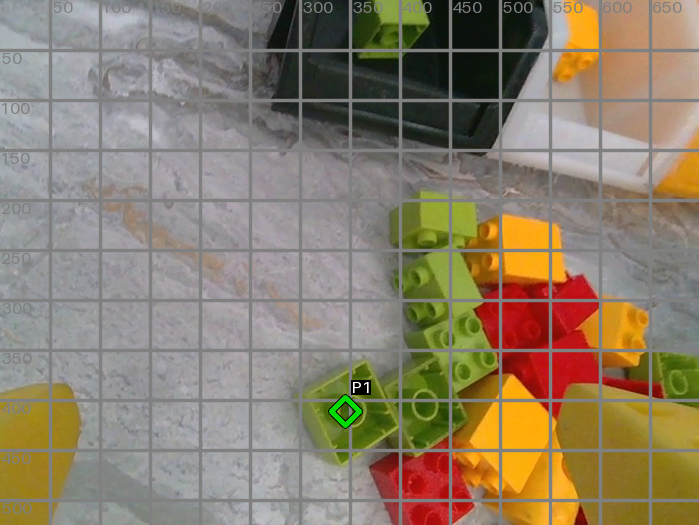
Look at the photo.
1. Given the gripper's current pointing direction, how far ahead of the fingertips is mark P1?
9 centimeters
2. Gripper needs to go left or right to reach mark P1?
Right
